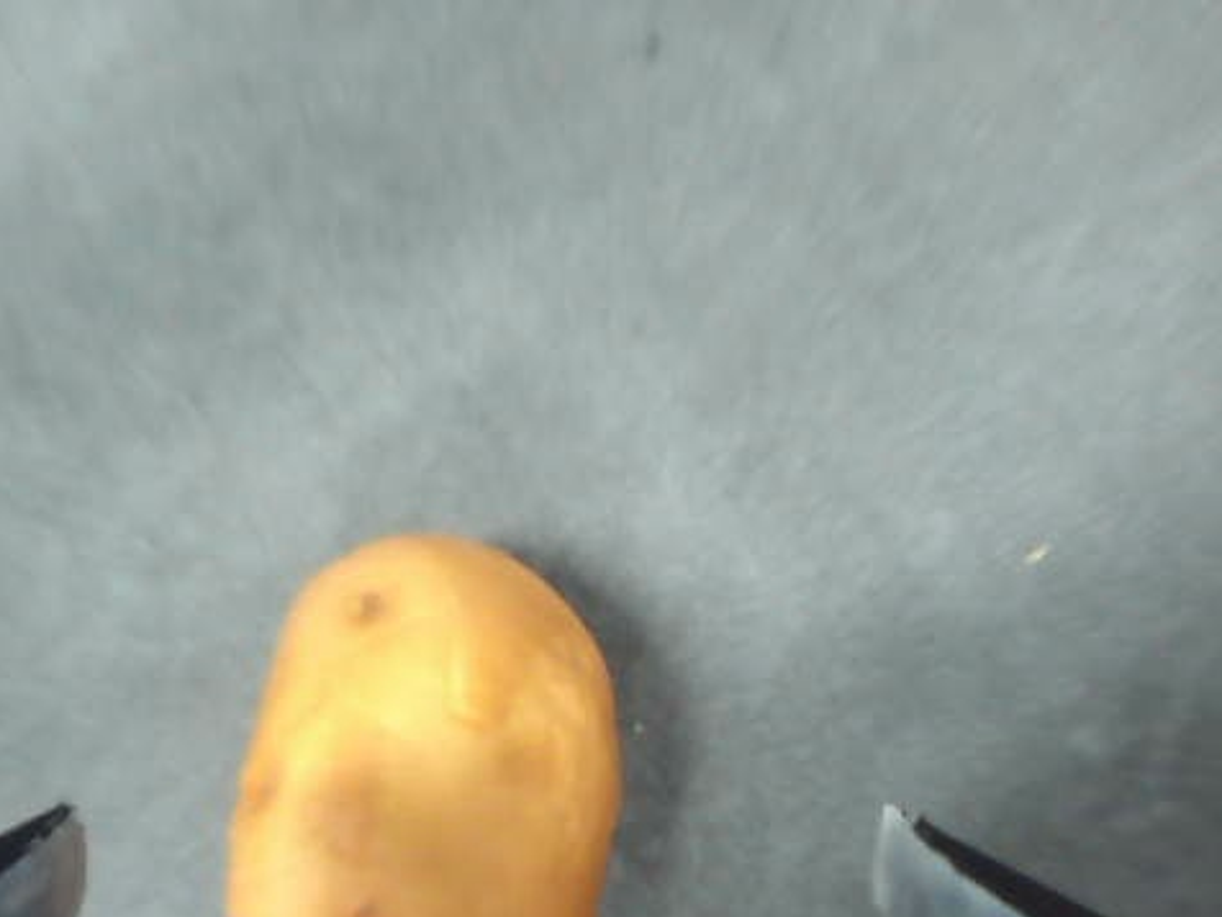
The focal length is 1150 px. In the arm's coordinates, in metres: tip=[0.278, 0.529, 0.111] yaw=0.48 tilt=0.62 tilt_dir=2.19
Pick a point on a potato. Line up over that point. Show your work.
Potato: pixel (427, 823)
Spot straight below the gripper: (527, 851)
Error right in the image ≈ -0.015 m
Error up in the image ≈ 0.003 m
Image right, in the arm's axes = (cos(yaw), sin(yaw)) = (cos(0.48), sin(0.48)) = (0.887, 0.462)
Image up, in the arm's axes = (-sin(yaw), cos(yaw)) = (-0.462, 0.887)
Move = error right · image right + error up · image up = -0.015 · (0.887, 0.462) + 0.003 · (-0.462, 0.887) = (-0.015, -0.004) m
Target = tip + move = (0.278, 0.529) + (-0.015, -0.004) = (0.263, 0.525) m
Distance to move = √((-0.015)² + (-0.004)²) = 0.016 m
Lined up already (within 0.02 m)? 0.016 < 0.02, so yes
